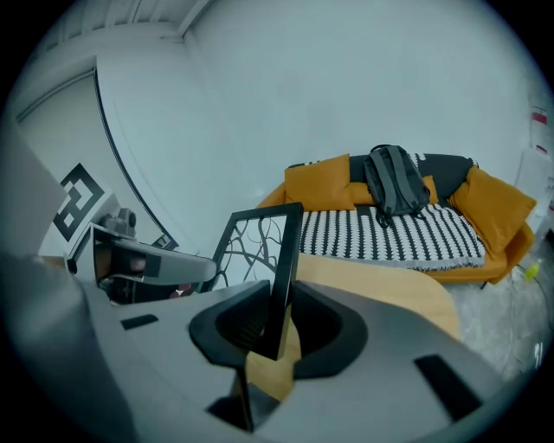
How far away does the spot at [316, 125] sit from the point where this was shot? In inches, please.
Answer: Roughly 32.2 inches
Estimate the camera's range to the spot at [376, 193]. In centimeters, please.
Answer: Roughly 64.8 centimeters
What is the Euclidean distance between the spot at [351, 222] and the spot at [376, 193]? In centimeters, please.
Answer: Roughly 23.4 centimeters
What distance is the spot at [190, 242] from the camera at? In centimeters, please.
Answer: Roughly 114.2 centimeters
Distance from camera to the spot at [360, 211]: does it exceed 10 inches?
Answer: Yes
